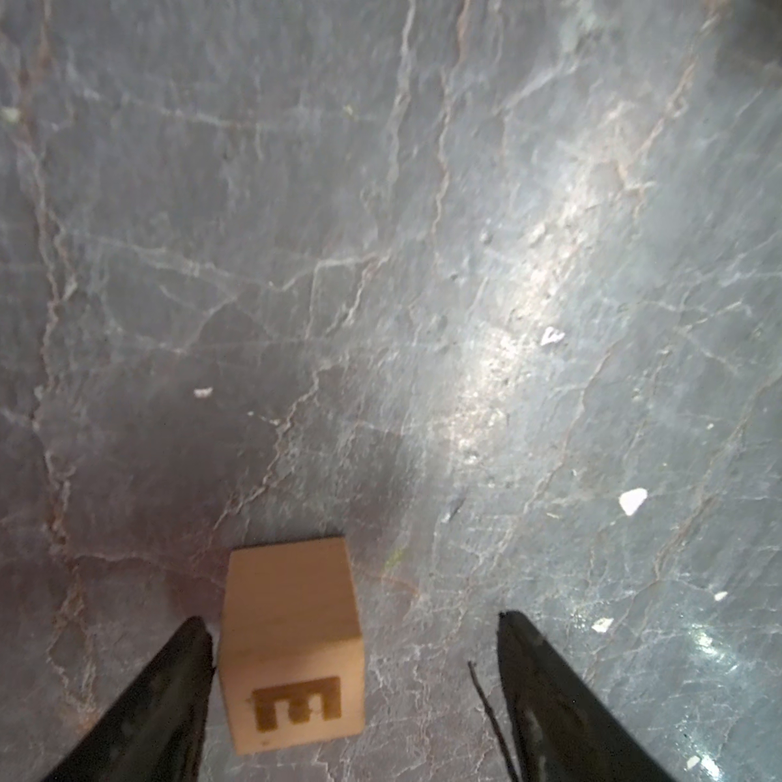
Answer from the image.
Width-wise, the light-wood letter block @ x=292, y=642 comes in at 2.9 cm.
The depth of the light-wood letter block @ x=292, y=642 is 9.0 cm.
